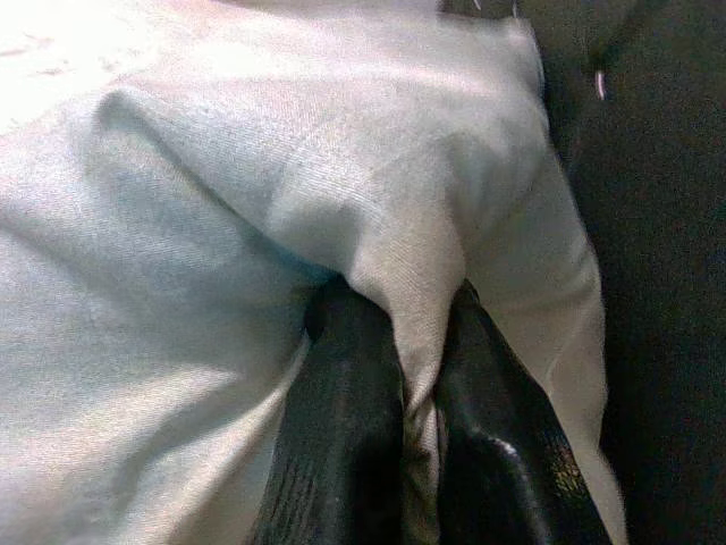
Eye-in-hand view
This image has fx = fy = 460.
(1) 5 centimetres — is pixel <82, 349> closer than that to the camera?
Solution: no
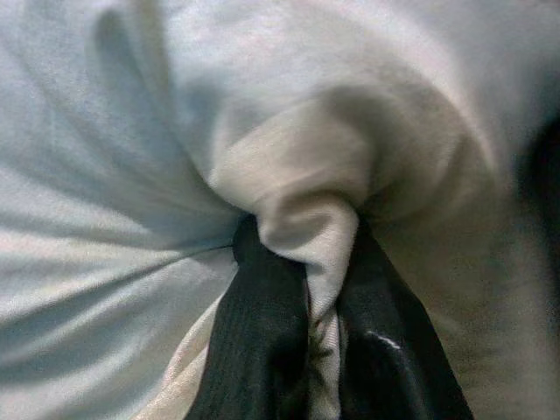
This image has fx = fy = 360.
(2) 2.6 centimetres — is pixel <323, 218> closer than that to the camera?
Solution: no
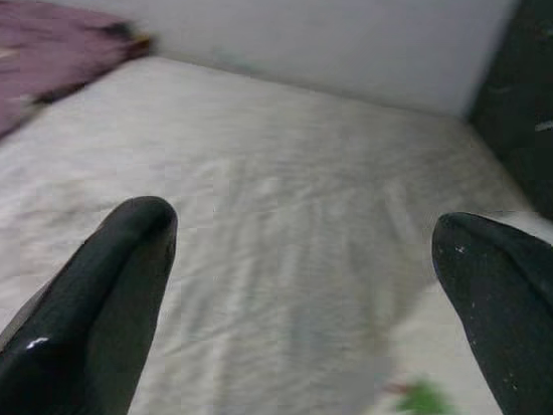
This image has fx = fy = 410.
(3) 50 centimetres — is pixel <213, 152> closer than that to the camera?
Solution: no
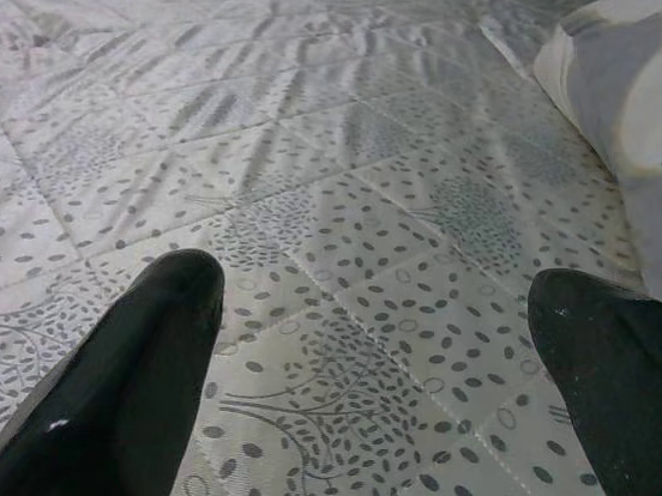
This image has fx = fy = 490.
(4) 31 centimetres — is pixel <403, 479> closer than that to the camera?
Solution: yes
